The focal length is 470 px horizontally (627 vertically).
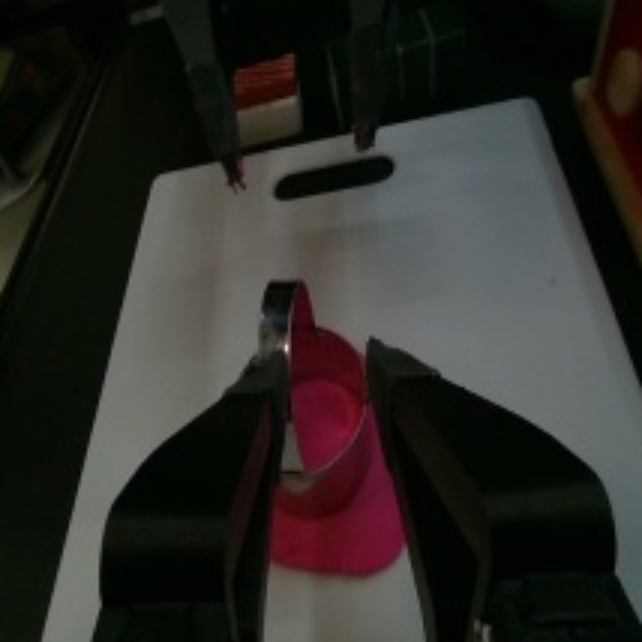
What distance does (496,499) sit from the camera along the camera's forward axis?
7.4cm

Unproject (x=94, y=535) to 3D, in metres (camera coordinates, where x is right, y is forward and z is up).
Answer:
(-0.113, 0.230, -0.080)

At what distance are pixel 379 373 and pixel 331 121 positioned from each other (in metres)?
0.251

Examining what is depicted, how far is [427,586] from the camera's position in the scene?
10.5cm

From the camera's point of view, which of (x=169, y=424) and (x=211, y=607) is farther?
(x=169, y=424)

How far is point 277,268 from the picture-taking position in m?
0.291

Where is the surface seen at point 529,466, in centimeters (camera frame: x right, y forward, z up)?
(3.5, 7.9, -1.8)

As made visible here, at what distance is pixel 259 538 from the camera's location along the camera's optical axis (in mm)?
109

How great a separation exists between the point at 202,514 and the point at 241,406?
0.108 feet

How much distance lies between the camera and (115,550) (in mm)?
70

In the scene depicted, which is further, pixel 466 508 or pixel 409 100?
pixel 409 100

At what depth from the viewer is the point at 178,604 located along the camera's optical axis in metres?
0.070

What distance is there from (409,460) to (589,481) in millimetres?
50

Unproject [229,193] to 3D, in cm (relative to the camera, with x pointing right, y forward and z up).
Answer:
(-6.5, 33.1, 6.8)

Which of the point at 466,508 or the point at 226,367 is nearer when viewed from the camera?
the point at 466,508

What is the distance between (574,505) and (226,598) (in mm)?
54

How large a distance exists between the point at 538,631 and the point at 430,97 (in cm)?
31.7

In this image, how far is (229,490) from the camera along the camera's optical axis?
0.077 m

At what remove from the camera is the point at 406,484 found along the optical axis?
118mm

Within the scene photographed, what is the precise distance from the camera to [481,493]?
75 mm
